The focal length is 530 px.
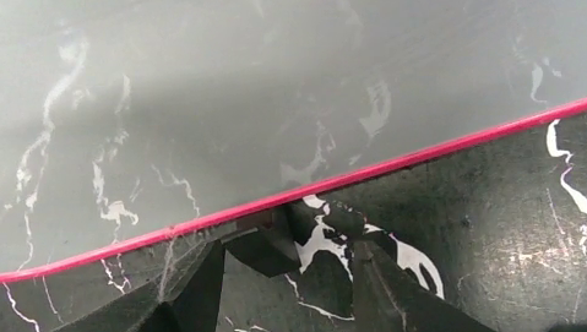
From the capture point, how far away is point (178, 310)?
0.096 m

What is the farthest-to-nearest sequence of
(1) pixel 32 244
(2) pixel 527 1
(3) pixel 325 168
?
(1) pixel 32 244, (3) pixel 325 168, (2) pixel 527 1

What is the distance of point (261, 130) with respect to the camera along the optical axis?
183 millimetres

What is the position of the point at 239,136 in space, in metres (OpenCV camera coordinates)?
(-0.018, -0.010, 0.185)

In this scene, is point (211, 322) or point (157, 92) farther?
point (157, 92)

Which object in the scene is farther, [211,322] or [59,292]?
[59,292]

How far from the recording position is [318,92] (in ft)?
0.581

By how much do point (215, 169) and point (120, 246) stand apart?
51 millimetres

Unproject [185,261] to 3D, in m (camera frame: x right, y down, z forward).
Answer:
(-0.025, 0.022, 0.122)

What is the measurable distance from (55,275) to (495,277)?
0.562 feet

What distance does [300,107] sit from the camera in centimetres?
17.9

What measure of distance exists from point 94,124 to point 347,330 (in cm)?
11.6

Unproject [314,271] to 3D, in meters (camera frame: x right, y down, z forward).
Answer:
(0.008, 0.037, 0.187)

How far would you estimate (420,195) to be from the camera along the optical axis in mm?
174

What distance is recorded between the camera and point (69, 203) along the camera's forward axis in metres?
0.204

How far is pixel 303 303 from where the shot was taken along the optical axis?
18.9cm

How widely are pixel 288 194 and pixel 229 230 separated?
0.080 ft

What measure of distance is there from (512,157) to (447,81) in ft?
0.103

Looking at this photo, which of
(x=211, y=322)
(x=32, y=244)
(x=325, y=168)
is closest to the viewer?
(x=211, y=322)

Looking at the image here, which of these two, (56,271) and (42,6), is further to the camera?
(56,271)

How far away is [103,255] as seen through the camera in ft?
0.686

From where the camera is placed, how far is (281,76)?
0.583ft

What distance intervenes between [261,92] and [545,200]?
9.8cm
